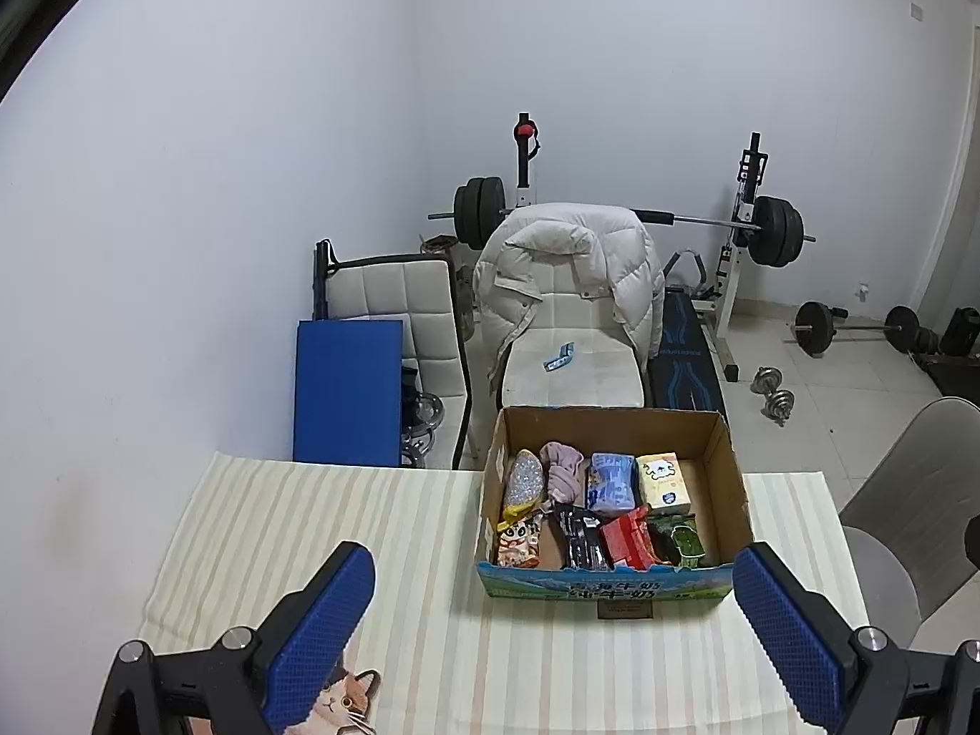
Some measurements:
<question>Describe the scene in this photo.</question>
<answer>An open cardboard box holding several small packs and other items sits on a table with a striped cover, between two blue-padded gripper fingers. Behind it are pale padded chairs, one with a puffy jacket over its back. Barbells, dumbbells and other gym equipment stand in the rest of the white-walled room.</answer>
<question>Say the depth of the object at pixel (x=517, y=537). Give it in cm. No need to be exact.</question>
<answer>It's roughly 57 cm from the lens.</answer>
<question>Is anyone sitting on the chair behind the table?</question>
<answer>No, nobody is.</answer>
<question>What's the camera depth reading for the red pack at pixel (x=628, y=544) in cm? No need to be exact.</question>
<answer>Around 56 cm.</answer>
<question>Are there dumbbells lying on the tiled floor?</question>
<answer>Yes, there are metal dumbbells on the floor at the right.</answer>
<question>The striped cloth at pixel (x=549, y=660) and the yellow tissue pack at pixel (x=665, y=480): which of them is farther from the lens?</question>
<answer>The yellow tissue pack, I'd say.</answer>
